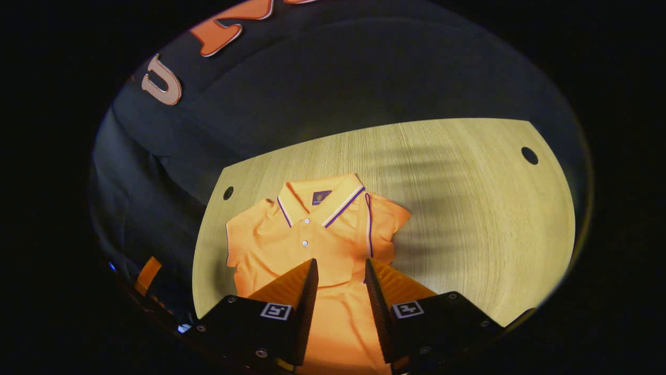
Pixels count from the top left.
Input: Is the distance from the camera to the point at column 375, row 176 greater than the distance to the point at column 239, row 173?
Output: No.
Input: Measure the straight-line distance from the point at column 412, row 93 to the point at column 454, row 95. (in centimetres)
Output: 10.0
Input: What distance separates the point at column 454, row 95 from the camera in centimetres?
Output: 24.1
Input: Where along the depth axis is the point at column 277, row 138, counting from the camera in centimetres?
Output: 44.7
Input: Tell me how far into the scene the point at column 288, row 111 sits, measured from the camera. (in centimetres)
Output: 35.4
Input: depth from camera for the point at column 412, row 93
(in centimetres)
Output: 26.9
